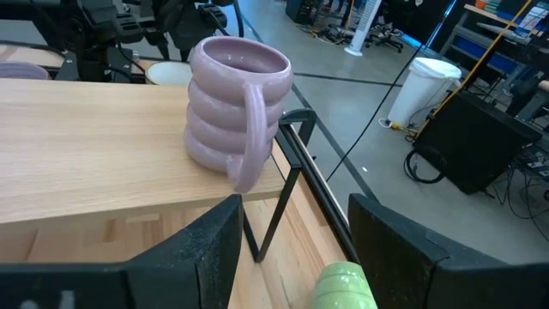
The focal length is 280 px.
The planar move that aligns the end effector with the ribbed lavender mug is 4 centimetres to the left and 1 centimetre up.
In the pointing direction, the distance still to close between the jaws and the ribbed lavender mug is 12 centimetres.
